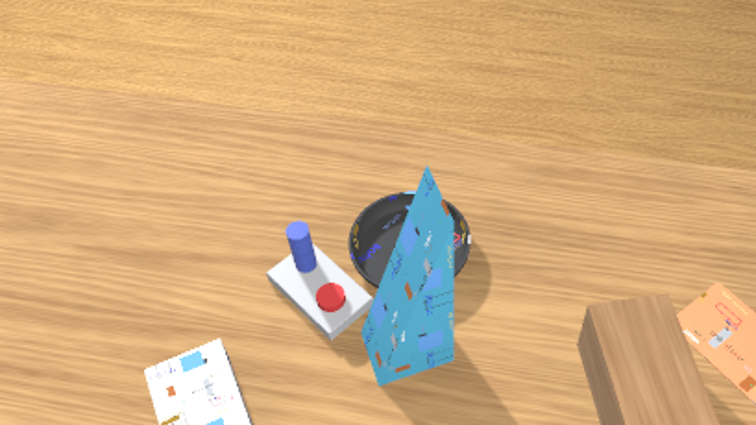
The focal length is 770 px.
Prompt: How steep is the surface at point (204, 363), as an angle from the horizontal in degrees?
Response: 0 degrees

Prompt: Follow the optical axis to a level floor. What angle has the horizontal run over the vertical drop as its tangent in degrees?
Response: 37 degrees

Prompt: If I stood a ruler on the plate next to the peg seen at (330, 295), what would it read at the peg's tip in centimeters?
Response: 0.6 cm

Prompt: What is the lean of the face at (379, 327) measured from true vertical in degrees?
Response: 19 degrees

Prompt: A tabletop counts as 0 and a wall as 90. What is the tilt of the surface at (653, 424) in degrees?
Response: 0 degrees

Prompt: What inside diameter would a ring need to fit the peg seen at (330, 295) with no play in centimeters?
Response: 2.0 cm

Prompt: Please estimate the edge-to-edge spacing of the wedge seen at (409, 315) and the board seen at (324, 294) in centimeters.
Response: 1.0 cm

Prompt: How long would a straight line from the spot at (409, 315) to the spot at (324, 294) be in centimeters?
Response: 9.9 cm

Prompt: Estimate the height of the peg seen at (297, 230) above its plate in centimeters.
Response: 4.1 cm

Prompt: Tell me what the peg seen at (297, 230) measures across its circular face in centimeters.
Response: 1.6 cm

